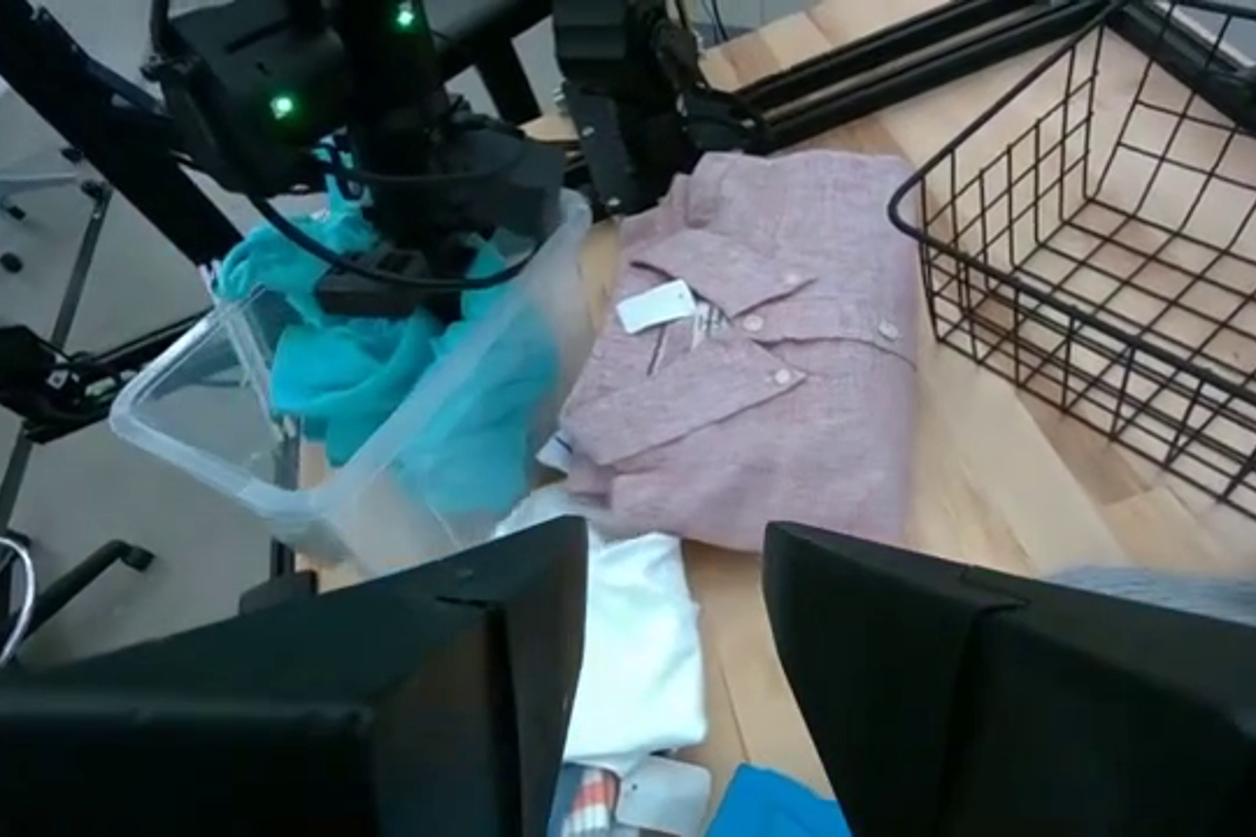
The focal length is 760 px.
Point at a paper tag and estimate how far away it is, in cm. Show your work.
Pixel: (659, 305)
Endpoints: (621, 318), (692, 294)
Span in pixels = √((692 - 621)² + (318 - 294)²) = 75 px
Actual span ≈ 4.9 cm
Depth = focal length · actual span / span in pixels = 760 · 4.9 / 75 = 49.7 cm
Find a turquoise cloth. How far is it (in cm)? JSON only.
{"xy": [354, 361], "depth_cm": 42.4}
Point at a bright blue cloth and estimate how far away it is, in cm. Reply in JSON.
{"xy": [757, 800], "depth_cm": 36.9}
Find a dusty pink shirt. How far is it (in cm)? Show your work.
Pixel: (740, 431)
Endpoints: (593, 346), (914, 353)
Span in pixels = √((914 - 593)² + (353 - 346)²) = 321 px
Actual span ≈ 19.7 cm
Depth = focal length · actual span / span in pixels = 760 · 19.7 / 321 = 46.6 cm
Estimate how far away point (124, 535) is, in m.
1.84
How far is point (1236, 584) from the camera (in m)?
0.35
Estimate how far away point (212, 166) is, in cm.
32.4
